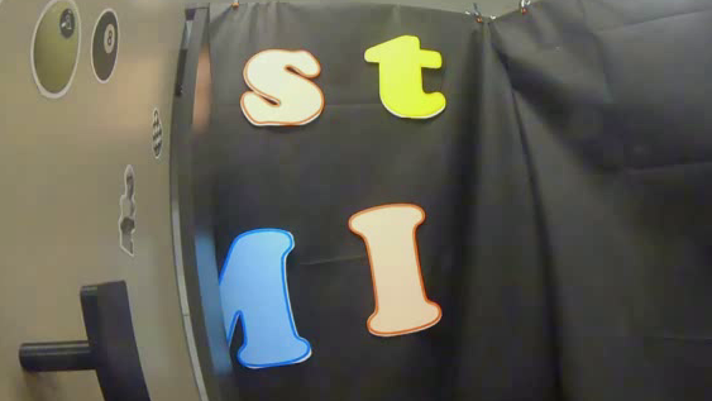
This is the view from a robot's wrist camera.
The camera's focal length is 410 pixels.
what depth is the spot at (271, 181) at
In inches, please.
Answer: Estimated at 31.3 in.
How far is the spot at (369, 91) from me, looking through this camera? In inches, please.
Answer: Somewhere near 33.9 in.
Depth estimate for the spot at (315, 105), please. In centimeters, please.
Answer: Approximately 84.1 cm.
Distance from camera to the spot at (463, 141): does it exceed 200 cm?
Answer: no
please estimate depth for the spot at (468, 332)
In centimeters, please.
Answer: About 77.6 cm from the camera.
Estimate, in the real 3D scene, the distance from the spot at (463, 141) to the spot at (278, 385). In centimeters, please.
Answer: The distance is about 69.2 cm.
